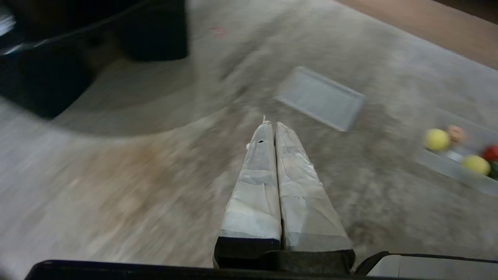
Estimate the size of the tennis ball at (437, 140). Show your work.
Physical span: about 6.2 cm
Edge pixels: (436, 150), (439, 129)
Span in the image = sqrt((439 - 436)^2 + (150 - 129)^2) = 21 px
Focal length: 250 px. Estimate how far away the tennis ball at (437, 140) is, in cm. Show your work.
Distance from the camera = focal length * physical span / span in the image = 250 * 6.2 / 21 = 73.8 cm
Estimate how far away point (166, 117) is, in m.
0.84
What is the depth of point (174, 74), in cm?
93.4
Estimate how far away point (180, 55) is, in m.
0.95
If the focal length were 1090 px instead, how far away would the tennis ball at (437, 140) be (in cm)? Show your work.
Distance from the camera = focal length * physical span / span in the image = 1090 * 6.2 / 21 = 321.8 cm
